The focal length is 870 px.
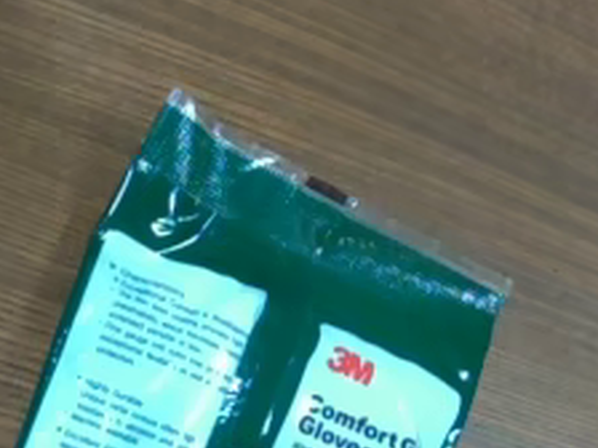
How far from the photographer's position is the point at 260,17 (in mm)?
302

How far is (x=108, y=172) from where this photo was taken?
26.3 cm

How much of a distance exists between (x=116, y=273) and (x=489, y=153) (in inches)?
6.18

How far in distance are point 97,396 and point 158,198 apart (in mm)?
61

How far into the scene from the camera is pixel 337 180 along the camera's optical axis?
30.4 centimetres

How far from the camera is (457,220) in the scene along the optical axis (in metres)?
0.325

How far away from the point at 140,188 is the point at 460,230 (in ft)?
0.411

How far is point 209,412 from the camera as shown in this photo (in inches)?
9.73

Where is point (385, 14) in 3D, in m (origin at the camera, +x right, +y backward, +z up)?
(0.029, -0.328, 0.074)

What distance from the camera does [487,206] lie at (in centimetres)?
33.2

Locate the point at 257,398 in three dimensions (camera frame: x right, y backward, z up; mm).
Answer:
(-13, -255, -52)

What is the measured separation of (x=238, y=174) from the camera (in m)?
0.271

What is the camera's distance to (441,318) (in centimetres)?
29.6

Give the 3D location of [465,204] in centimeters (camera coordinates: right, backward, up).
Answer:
(5.8, -32.8, 0.6)

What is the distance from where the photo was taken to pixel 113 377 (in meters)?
0.236
